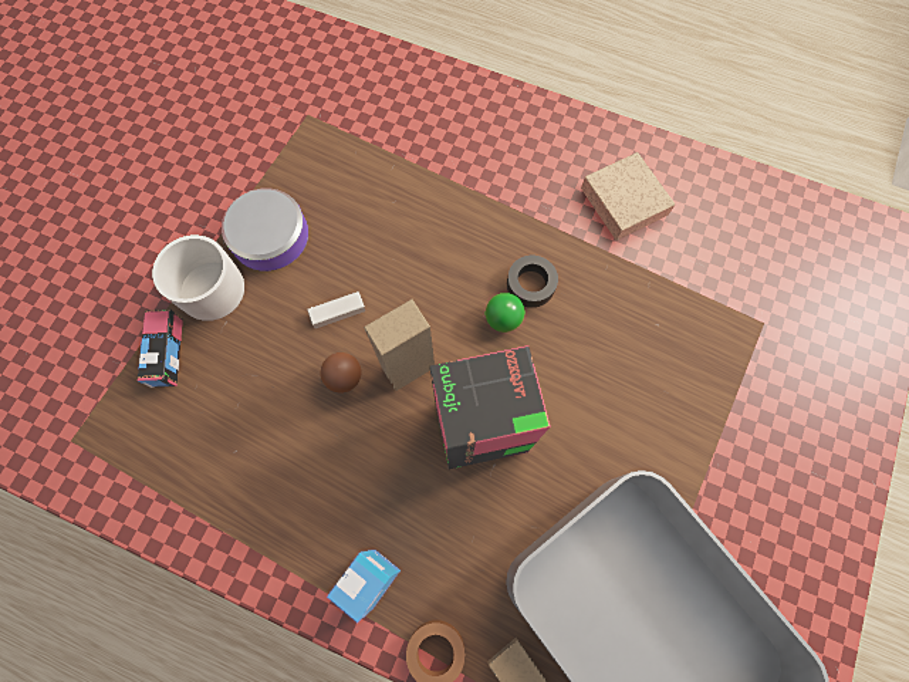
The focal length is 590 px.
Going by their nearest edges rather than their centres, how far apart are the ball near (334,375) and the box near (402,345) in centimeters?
2
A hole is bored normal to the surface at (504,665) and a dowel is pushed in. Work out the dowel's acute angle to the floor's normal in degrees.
1
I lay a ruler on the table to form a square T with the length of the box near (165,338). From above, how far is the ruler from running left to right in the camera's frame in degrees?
3
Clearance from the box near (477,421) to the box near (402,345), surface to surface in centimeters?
3
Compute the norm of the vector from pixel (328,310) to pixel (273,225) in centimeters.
11
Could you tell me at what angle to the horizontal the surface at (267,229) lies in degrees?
0
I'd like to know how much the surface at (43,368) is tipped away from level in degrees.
0
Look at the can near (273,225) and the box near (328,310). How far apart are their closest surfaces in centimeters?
6
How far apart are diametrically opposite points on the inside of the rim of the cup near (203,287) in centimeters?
6
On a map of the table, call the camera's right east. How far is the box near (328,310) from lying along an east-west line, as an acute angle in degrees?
21
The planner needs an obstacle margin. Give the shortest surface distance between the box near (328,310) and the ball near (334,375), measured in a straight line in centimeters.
4
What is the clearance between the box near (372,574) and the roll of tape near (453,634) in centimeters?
4
